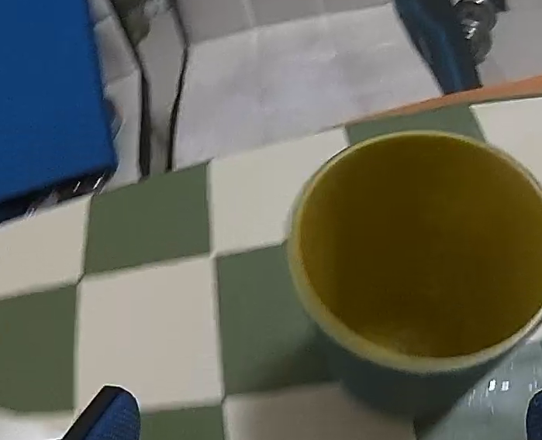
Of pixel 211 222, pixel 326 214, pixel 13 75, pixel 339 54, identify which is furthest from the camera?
pixel 339 54

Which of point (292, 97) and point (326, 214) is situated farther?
point (292, 97)

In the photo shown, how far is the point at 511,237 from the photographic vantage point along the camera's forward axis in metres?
0.129

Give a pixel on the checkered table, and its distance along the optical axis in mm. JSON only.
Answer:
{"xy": [171, 313], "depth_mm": 233}

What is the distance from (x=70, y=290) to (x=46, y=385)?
0.184 feet

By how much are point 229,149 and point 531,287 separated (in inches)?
23.68

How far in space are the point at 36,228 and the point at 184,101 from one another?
20.97 inches

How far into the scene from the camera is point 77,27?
642 millimetres

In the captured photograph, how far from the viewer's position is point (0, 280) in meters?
0.268

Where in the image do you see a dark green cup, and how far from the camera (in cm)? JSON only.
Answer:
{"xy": [409, 368], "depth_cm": 9.7}

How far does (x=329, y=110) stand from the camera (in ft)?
2.292

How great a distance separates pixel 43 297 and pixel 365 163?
209 millimetres

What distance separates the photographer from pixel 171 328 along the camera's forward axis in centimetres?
22.9

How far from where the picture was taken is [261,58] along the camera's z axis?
79.9 centimetres

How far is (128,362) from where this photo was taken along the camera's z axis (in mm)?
224

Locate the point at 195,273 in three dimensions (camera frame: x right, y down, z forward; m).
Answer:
(-0.039, 0.027, 0.243)

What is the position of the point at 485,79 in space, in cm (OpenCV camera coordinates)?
(62.3, -42.8, 126.6)

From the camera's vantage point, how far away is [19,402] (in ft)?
0.727
